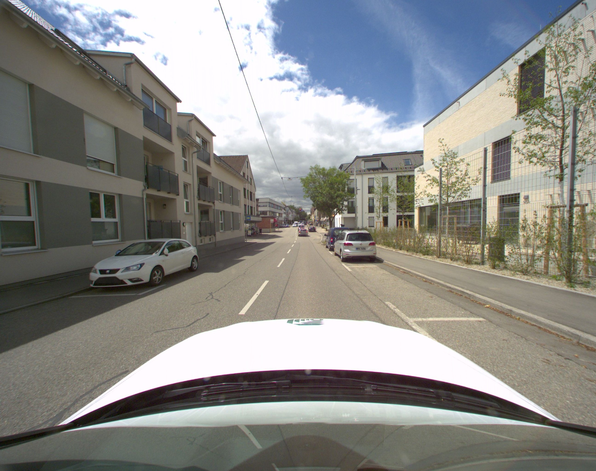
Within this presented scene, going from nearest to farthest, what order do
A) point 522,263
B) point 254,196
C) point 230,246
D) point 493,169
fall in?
point 522,263, point 493,169, point 230,246, point 254,196

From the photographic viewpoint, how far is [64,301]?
537 cm

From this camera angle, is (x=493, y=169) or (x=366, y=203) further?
(x=366, y=203)

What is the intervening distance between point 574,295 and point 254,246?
850 inches

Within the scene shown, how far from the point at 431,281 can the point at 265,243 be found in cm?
2234

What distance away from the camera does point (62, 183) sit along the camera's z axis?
7.62 metres

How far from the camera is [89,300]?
5412mm

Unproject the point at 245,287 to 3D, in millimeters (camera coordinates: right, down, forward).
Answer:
(-1587, 1470, 6246)

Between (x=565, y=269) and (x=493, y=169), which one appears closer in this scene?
(x=565, y=269)

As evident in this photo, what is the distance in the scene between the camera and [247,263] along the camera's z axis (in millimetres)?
10752

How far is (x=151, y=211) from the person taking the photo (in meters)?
14.3

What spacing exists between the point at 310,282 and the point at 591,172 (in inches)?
529

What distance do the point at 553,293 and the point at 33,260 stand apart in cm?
1362

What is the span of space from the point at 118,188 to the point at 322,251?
40.3ft

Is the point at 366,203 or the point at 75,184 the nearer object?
the point at 75,184

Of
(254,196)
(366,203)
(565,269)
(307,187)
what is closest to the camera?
(565,269)

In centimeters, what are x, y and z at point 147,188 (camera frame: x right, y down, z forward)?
(-801, -234, 1152)

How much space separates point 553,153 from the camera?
19.3 feet

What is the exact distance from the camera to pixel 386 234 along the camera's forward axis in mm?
16482

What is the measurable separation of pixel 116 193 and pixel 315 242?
61.3ft

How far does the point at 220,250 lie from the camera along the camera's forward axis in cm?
1772

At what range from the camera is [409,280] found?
689cm

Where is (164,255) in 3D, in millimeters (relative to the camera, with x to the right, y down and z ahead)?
(-4534, 691, 7359)
